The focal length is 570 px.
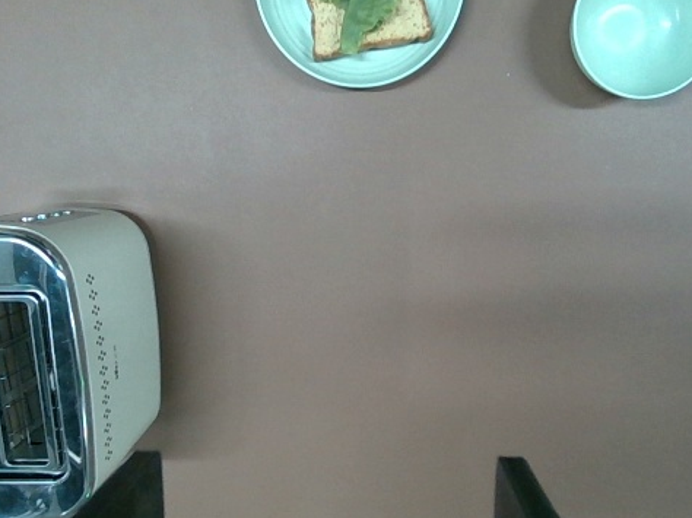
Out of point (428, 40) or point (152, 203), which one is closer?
point (428, 40)

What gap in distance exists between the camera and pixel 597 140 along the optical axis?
22.42 inches

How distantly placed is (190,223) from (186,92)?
0.133 meters

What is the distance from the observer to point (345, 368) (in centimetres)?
62.3

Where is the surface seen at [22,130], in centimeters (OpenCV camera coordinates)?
(-33.3, -13.2, 59.4)

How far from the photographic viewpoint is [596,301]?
0.598 m

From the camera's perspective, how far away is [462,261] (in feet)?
1.959

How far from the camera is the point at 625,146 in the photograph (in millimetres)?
569

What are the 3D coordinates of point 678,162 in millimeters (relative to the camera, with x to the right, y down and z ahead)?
(342, -99, 570)

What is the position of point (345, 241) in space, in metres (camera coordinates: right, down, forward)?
(0.000, -0.018, 0.599)

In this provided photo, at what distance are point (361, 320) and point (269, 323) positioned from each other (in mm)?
100

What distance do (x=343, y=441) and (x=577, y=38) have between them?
478mm

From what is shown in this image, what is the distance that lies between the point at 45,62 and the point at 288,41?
248mm

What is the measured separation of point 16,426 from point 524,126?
21.24 inches

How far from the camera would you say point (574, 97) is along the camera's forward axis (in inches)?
22.17

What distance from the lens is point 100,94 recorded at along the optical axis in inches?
22.98

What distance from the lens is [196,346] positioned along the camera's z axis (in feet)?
2.057

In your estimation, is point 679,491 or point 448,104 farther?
point 679,491

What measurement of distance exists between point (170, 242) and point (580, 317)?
0.448 m

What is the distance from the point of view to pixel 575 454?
629 mm

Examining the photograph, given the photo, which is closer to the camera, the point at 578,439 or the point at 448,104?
the point at 448,104
